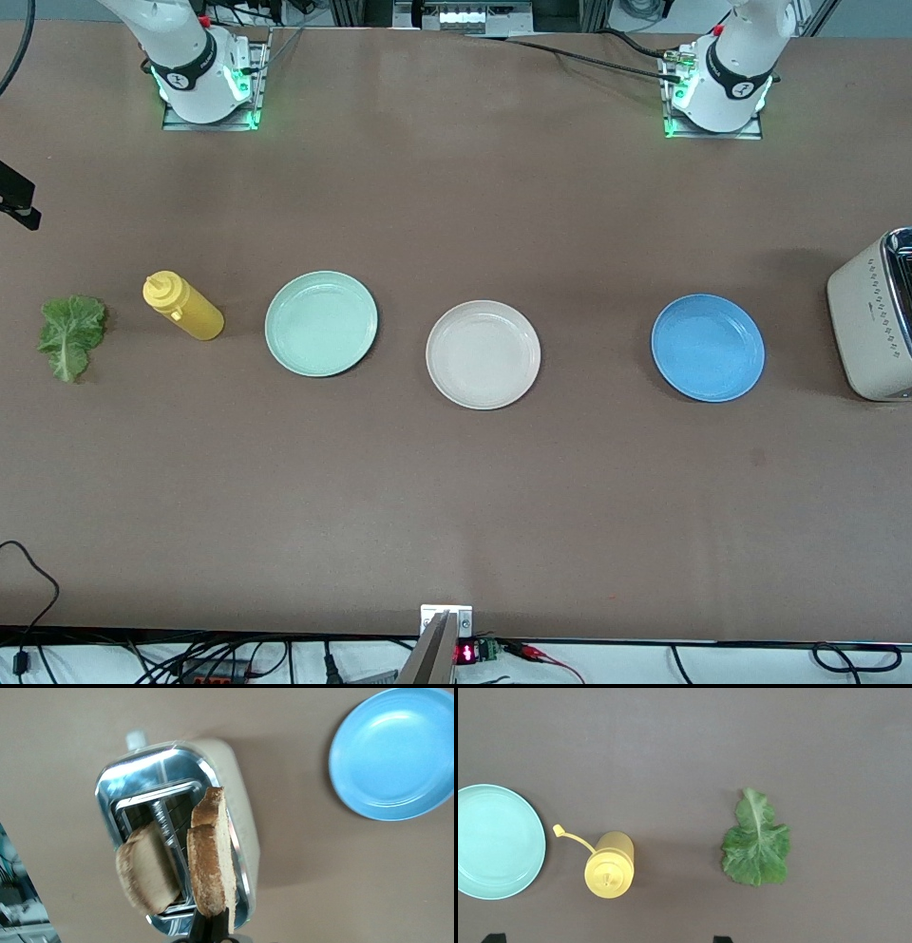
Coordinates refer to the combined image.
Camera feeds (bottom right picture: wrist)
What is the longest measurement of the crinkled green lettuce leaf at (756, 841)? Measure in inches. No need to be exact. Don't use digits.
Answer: Six inches
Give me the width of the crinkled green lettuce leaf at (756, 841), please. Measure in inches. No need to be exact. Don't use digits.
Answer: Four inches
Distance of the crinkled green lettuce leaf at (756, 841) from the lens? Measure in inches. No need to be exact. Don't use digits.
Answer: Twenty-three inches
